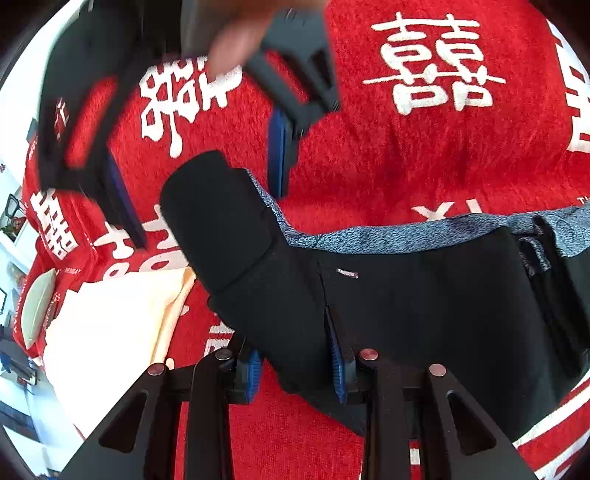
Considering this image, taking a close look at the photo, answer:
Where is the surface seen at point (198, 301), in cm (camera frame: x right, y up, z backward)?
(-11.9, -6.0, -25.3)

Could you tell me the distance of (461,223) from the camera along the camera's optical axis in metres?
0.19

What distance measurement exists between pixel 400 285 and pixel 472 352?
8.9 centimetres

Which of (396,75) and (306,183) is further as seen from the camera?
(306,183)

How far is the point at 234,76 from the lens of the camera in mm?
214

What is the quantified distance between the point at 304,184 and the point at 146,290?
0.914 feet

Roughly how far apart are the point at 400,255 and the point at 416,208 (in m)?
0.10

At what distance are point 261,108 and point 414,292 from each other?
0.26 meters

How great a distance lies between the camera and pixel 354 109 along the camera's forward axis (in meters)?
0.22

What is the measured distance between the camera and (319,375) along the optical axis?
0.09m

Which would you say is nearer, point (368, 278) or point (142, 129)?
point (368, 278)

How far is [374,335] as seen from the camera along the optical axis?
0.16 meters

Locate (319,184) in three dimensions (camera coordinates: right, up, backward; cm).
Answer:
(2.9, 8.7, -28.8)

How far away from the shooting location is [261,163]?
272mm

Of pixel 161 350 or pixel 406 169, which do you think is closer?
pixel 161 350

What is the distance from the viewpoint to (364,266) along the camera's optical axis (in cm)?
20.6

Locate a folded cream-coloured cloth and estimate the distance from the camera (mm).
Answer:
(118, 332), 249 mm

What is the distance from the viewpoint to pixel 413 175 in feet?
0.83
